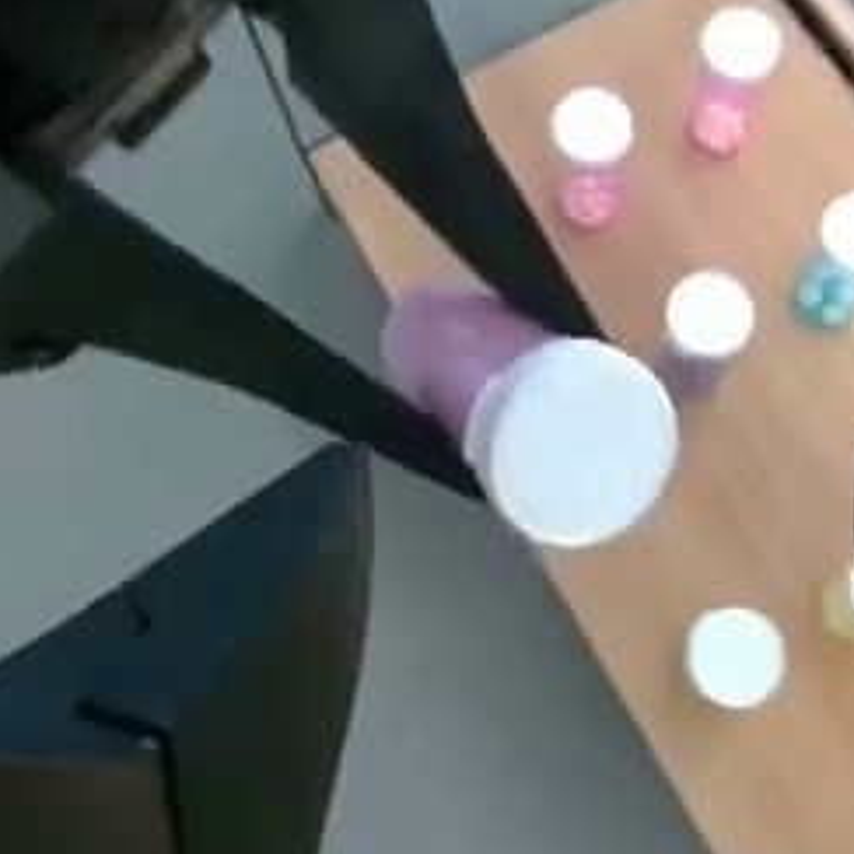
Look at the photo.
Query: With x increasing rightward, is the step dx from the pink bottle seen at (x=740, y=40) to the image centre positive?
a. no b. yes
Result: a
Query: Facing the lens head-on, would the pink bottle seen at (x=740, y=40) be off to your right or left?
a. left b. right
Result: a
